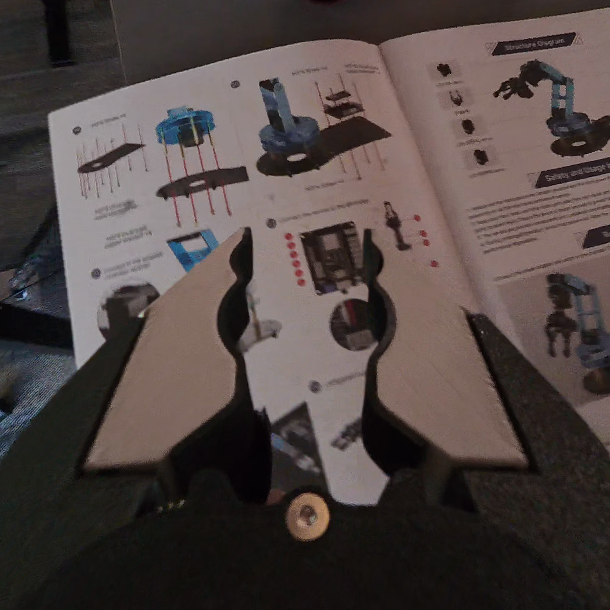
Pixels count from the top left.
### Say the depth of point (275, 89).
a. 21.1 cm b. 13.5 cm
a

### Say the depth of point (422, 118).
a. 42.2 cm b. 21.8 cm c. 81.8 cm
b

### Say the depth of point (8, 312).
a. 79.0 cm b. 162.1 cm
a

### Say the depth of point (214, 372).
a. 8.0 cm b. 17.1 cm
a

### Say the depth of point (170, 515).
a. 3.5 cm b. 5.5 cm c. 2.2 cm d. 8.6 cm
b

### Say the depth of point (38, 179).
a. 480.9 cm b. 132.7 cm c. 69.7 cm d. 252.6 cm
b

